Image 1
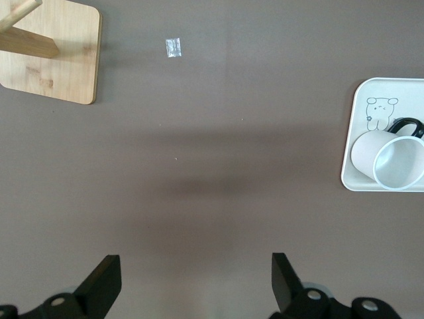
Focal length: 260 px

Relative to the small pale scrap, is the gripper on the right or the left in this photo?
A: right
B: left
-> A
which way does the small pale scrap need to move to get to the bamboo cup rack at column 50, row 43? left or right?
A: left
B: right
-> A
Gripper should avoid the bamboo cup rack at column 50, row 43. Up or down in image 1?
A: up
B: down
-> B
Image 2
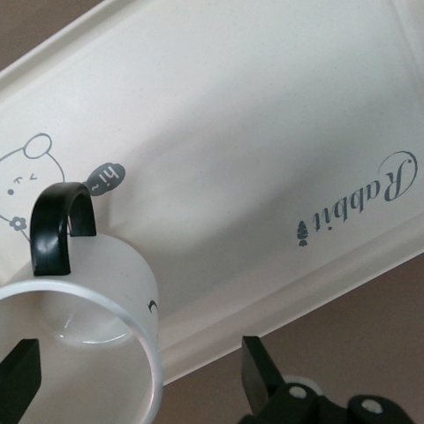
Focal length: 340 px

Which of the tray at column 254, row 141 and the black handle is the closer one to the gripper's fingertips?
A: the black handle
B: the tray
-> A
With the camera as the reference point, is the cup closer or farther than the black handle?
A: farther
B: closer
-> A
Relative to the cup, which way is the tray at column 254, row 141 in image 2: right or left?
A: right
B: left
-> A
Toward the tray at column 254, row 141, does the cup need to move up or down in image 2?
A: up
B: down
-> A
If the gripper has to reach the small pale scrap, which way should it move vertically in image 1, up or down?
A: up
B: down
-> A
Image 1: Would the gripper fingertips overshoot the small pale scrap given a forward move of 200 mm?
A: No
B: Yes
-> A
